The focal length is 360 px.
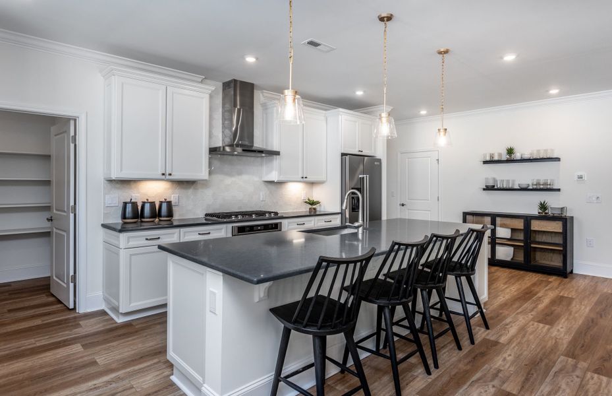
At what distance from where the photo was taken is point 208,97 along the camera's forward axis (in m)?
4.13

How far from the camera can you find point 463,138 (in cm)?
643

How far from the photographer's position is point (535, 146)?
566 cm

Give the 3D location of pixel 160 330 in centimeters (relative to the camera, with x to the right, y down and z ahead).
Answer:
(-128, 117, 315)

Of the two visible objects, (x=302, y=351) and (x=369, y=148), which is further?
(x=369, y=148)

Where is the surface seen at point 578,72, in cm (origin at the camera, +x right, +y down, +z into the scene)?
(317, -146, 417)

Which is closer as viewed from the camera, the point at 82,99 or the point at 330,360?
the point at 330,360

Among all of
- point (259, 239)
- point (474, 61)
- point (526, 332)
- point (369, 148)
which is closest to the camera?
point (259, 239)

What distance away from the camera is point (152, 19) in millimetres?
2895

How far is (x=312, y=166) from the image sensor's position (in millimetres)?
5348

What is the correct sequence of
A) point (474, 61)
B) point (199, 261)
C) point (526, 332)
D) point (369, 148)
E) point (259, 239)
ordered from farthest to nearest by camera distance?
point (369, 148) → point (474, 61) → point (526, 332) → point (259, 239) → point (199, 261)

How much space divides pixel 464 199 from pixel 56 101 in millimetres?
6094

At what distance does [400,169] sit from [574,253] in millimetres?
3189

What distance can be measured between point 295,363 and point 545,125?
17.9 ft

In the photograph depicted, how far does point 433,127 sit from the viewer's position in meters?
6.81

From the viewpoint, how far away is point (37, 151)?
4.61 m

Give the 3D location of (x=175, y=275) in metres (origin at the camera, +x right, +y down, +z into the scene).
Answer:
(-0.82, 0.49, 2.27)

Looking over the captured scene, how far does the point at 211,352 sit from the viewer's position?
191 cm

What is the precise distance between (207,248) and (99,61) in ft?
8.75

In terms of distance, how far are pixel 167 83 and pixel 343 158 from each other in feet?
8.59

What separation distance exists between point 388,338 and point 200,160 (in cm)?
287

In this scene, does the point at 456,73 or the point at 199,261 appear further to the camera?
the point at 456,73

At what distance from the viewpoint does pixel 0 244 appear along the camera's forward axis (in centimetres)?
458
